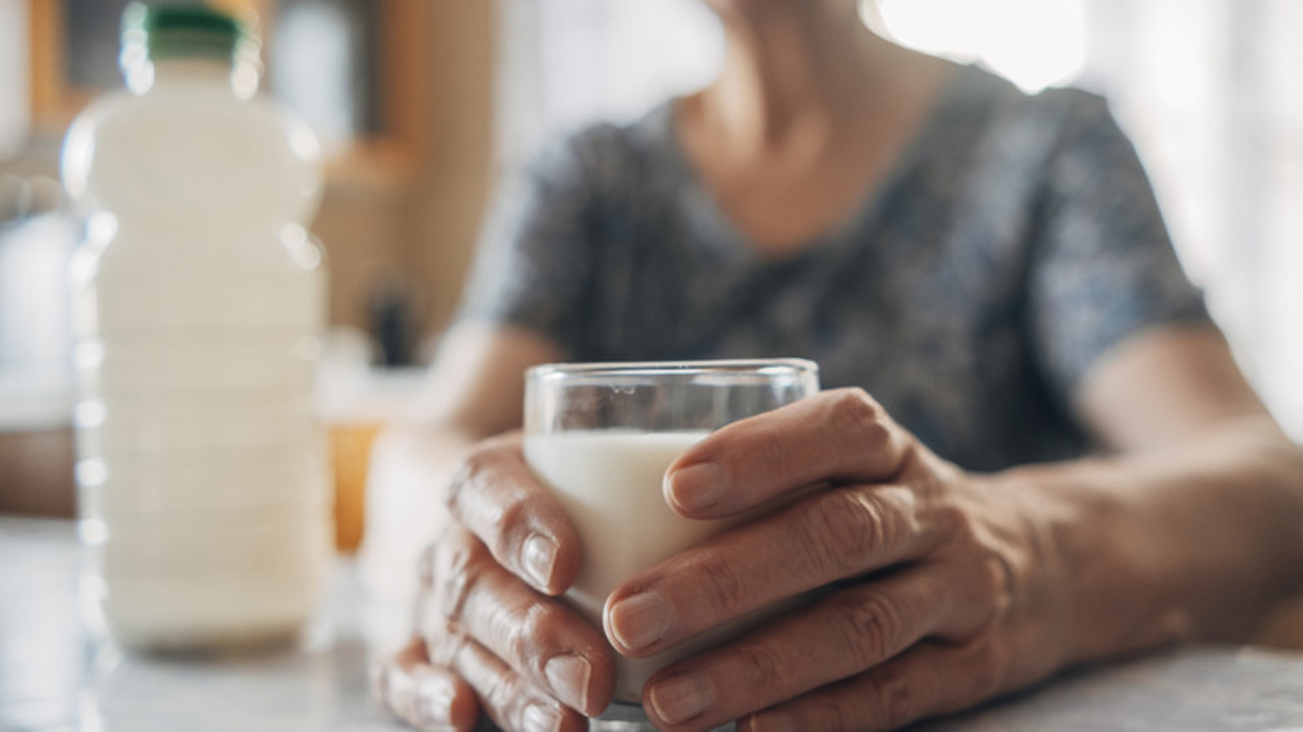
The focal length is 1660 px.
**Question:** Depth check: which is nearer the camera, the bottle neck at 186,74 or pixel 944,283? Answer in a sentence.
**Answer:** Comparing how far the bottle neck at 186,74 and pixel 944,283 are from the camera, the nearer is the bottle neck at 186,74.

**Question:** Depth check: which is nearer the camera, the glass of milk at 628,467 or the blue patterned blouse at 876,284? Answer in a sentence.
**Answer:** Comparing how far the glass of milk at 628,467 and the blue patterned blouse at 876,284 are from the camera, the nearer is the glass of milk.

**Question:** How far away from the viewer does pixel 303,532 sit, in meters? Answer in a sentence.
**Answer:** From the viewpoint of this photo, pixel 303,532 is 0.613 meters away.

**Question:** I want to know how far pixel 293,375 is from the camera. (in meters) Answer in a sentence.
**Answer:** The camera sees pixel 293,375 at a depth of 0.611 meters.

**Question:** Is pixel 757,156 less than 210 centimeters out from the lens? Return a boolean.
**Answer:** True

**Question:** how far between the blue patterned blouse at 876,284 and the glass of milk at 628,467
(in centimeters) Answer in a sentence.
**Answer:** The distance from the blue patterned blouse at 876,284 to the glass of milk at 628,467 is 46.2 centimeters.

